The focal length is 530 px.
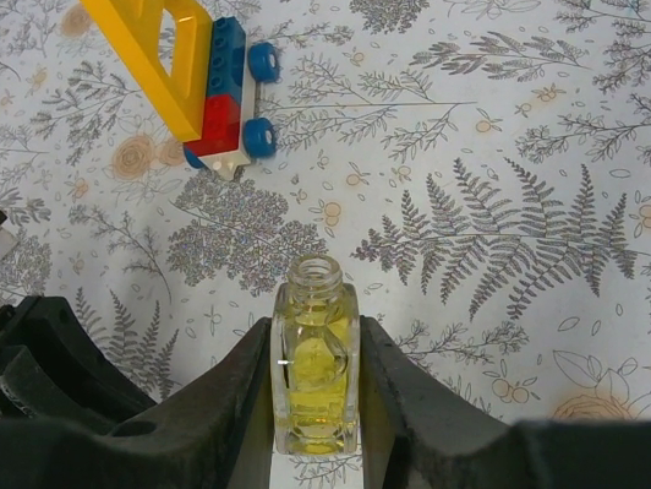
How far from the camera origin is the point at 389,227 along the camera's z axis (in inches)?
13.09

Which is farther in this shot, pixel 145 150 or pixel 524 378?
pixel 145 150

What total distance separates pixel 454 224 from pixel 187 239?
0.607ft

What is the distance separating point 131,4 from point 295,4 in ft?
0.53

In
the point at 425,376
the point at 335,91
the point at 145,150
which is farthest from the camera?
the point at 145,150

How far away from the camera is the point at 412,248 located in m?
0.32

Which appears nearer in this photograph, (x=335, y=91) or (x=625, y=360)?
(x=625, y=360)

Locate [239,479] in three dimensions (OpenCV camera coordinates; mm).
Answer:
(-12, 33, 74)

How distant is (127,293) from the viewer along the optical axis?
37.8 centimetres

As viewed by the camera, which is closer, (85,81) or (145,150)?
(145,150)

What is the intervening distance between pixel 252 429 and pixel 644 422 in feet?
0.22

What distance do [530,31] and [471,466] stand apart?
1.196 ft

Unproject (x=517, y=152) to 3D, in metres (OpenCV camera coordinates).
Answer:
(0.116, -0.055, 0.324)

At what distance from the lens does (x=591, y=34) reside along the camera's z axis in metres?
0.33

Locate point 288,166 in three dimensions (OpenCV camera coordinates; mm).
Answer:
(-26, -54, 371)

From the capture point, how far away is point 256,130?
0.36 m

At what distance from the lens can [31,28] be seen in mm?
519

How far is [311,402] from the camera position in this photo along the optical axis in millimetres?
128

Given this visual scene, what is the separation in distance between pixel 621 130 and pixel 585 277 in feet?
0.30

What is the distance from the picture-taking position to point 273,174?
0.37 metres

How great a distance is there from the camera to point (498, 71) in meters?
0.35

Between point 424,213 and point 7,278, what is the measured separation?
33.3cm

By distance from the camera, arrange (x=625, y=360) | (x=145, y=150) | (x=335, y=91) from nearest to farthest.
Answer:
(x=625, y=360) < (x=335, y=91) < (x=145, y=150)
